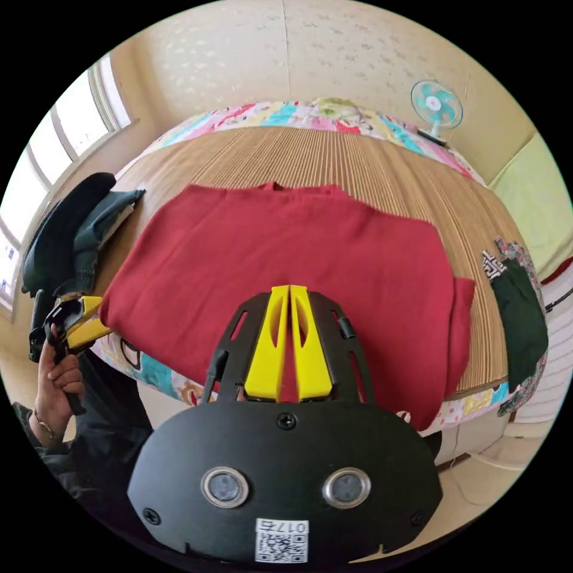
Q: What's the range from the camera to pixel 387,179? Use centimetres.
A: Approx. 37.7 centimetres
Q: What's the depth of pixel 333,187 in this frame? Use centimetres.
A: Approx. 33.5 centimetres
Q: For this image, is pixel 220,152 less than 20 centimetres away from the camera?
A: No
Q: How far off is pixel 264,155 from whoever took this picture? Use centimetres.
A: Approx. 43.7 centimetres
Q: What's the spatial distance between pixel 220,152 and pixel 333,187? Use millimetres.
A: Approx. 474 millimetres
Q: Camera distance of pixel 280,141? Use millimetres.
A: Approx. 481 millimetres
